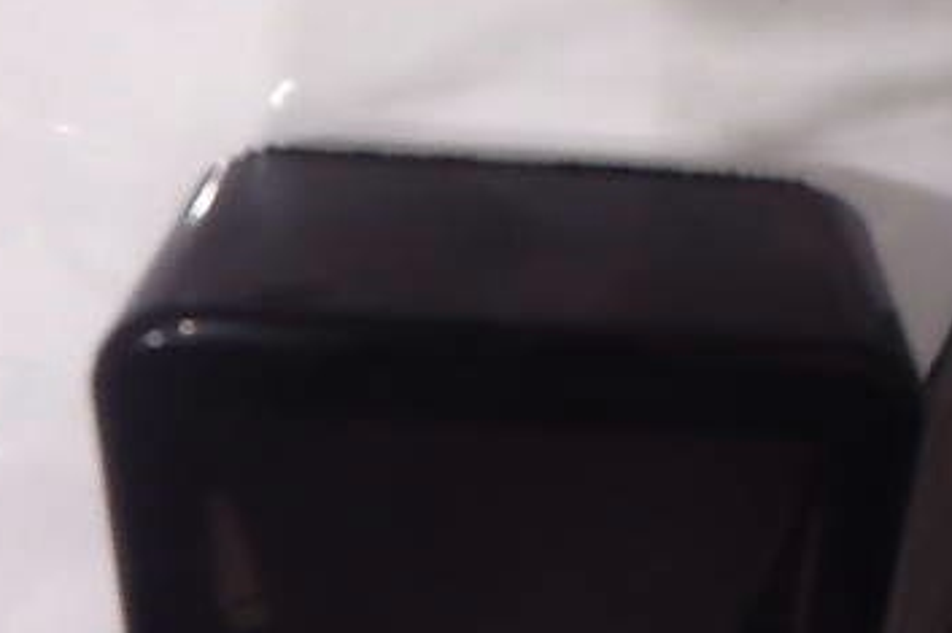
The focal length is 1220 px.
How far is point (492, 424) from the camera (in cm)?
7.6
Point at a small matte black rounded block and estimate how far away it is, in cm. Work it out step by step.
Location: (508, 464)
Edge pixels: (114, 522), (899, 522)
Apparent span = 899 − 114 = 785 px
Actual span ≈ 5.0 cm
Depth = focal length × actual span / apparent span = 1220 × 5.0 / 785 = 7.8 cm
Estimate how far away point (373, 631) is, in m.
0.082
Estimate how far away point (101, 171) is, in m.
0.092
